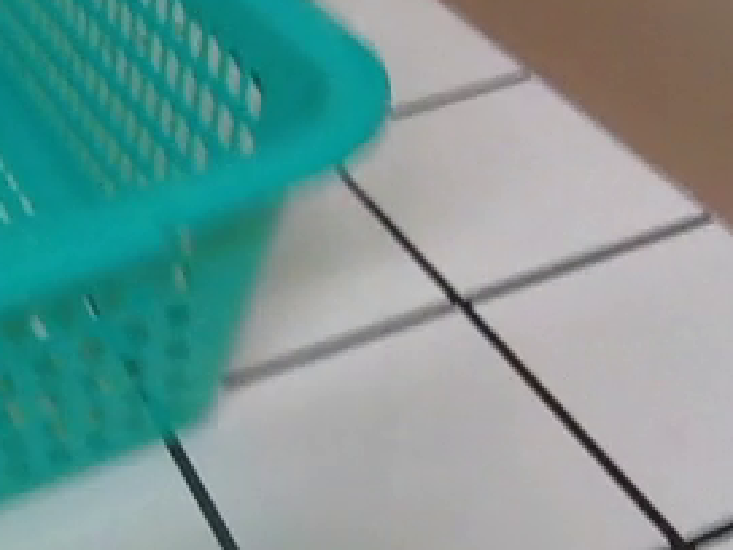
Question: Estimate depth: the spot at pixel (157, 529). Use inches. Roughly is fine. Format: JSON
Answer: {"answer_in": 10}

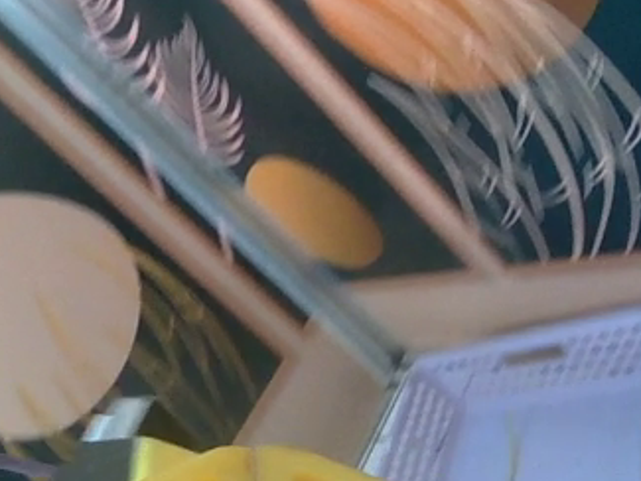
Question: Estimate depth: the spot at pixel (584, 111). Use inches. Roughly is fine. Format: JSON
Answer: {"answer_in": 23}

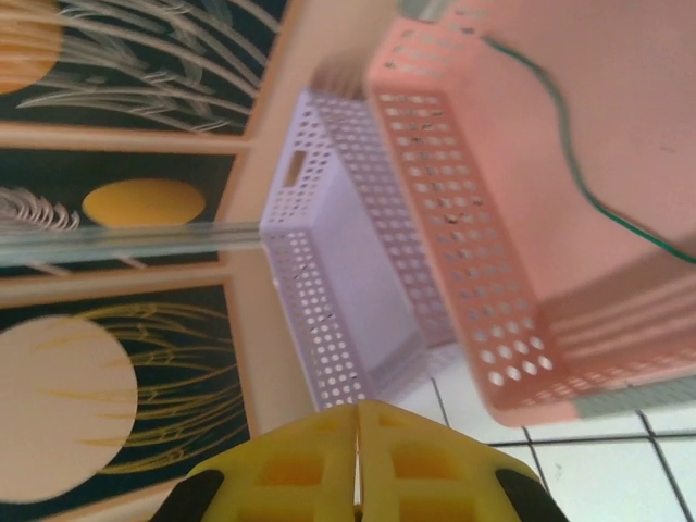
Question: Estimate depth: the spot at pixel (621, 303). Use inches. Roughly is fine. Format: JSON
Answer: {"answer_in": 11}

